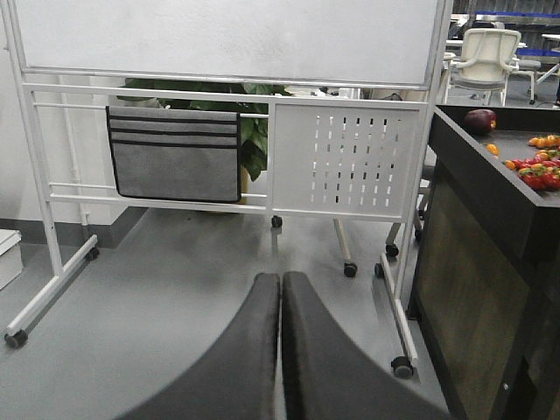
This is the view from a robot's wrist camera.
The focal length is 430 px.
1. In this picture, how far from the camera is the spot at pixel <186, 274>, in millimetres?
1784 mm
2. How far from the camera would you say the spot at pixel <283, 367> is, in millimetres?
115 mm
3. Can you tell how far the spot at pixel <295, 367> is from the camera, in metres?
0.080 m
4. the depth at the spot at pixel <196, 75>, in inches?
50.1 in
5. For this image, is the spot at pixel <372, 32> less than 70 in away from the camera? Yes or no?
Yes
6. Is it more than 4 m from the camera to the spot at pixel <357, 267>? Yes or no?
No
